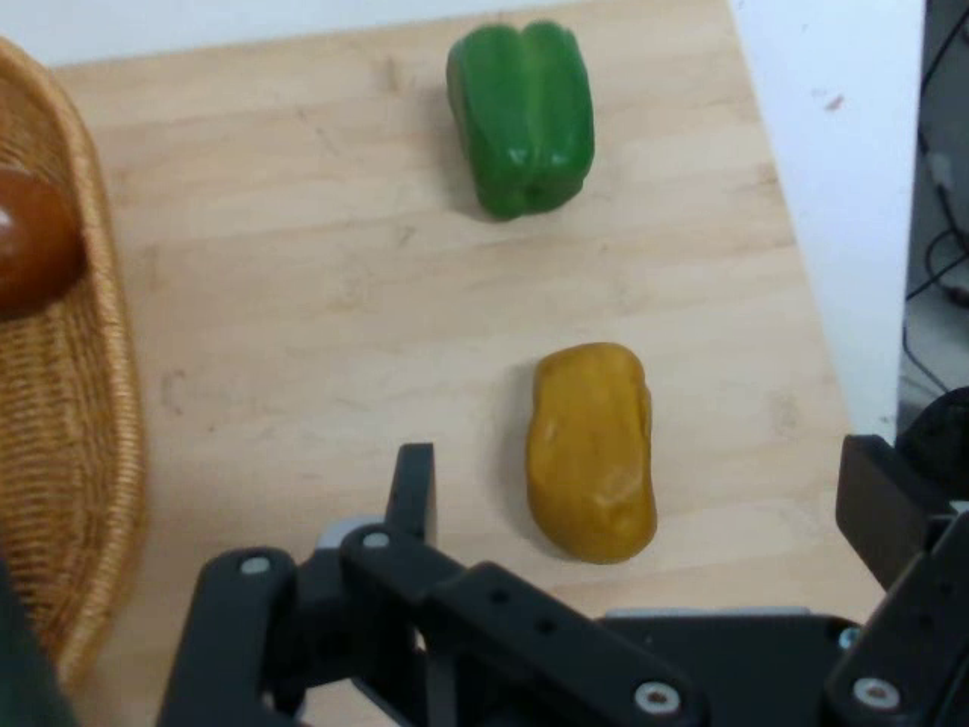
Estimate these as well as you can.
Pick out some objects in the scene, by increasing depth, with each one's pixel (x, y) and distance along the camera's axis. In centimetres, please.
1. yellow bell pepper: [591, 494]; 36.3 cm
2. wicker basket: [71, 477]; 40.8 cm
3. green bell pepper: [520, 102]; 41.6 cm

